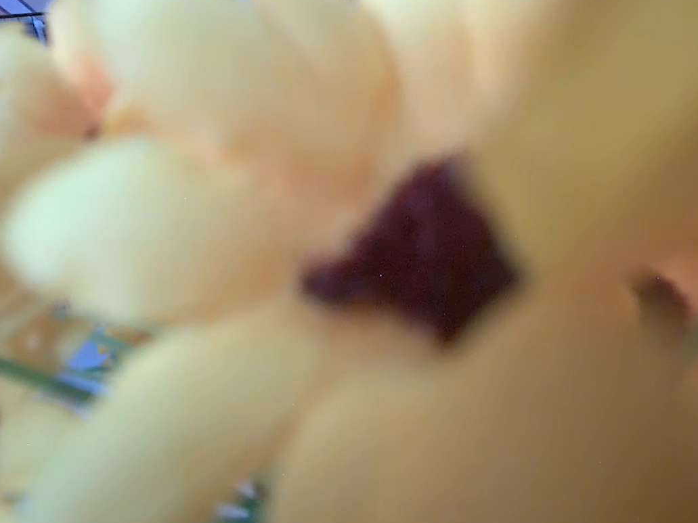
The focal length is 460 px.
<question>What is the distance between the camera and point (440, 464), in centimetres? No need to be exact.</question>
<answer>5 cm</answer>
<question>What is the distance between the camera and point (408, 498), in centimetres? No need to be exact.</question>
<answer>5 cm</answer>
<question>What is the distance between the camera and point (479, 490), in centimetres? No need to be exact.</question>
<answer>5 cm</answer>
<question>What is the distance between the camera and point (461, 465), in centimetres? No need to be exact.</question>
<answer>5 cm</answer>
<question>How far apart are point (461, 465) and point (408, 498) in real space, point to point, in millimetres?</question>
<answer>7 mm</answer>
